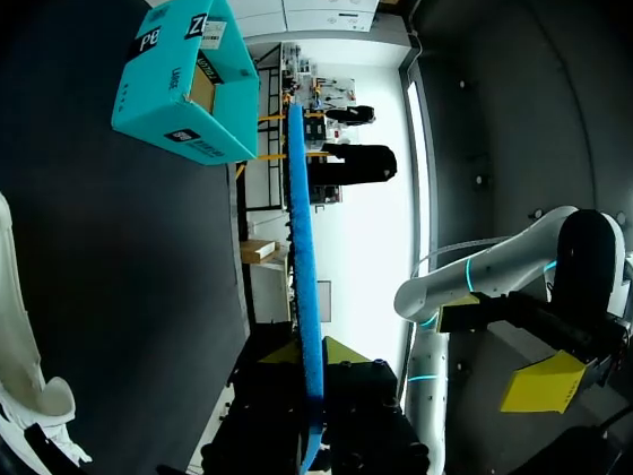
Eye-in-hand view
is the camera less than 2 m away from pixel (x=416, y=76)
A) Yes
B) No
B
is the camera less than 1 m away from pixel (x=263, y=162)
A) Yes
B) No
B
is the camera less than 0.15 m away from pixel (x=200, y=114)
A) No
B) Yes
A
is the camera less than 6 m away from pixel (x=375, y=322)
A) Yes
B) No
A
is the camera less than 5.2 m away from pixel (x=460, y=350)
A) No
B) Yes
B
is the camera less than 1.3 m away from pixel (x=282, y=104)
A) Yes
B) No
B
